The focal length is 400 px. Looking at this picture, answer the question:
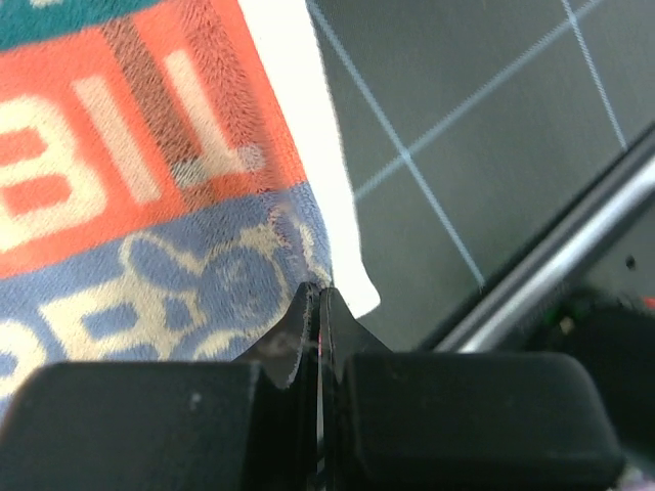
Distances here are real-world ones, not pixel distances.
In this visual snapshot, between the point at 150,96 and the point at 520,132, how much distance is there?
5.95 inches

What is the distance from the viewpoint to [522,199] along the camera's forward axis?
0.602 ft

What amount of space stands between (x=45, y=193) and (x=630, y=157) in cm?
25.6

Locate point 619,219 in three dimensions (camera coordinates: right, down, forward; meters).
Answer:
(0.144, -0.014, 0.197)

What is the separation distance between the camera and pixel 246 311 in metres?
0.14

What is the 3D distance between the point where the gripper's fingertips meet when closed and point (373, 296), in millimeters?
25

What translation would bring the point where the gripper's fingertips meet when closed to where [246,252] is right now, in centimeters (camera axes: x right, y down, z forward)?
(-2.6, -1.7, -0.7)

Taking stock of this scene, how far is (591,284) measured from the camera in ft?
0.63

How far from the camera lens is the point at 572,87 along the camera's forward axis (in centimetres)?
18.4

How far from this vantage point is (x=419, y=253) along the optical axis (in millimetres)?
170

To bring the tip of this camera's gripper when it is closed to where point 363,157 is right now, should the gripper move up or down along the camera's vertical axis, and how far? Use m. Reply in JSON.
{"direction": "up", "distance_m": 0.053}

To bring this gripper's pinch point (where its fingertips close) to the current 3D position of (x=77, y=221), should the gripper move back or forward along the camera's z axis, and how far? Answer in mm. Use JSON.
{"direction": "back", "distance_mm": 23}

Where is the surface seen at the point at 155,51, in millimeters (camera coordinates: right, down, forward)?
(-54, -61, 123)

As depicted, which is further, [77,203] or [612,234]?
[612,234]

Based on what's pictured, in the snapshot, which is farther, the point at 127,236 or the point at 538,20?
the point at 538,20

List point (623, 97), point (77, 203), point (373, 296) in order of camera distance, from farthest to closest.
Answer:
point (623, 97) > point (373, 296) > point (77, 203)

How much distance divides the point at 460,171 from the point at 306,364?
12.4cm

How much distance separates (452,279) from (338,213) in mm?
65

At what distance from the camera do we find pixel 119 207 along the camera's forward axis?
0.422ft

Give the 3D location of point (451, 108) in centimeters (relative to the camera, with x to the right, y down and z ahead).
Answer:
(5.1, -5.7, 16.5)

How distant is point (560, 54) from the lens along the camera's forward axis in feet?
0.59

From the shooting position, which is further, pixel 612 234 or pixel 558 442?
pixel 612 234

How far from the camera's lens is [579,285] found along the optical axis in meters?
0.19

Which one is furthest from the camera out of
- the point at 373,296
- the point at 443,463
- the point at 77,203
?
the point at 373,296

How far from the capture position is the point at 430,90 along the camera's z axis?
0.16 meters

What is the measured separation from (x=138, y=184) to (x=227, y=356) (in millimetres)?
67

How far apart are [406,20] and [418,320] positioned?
0.398 ft
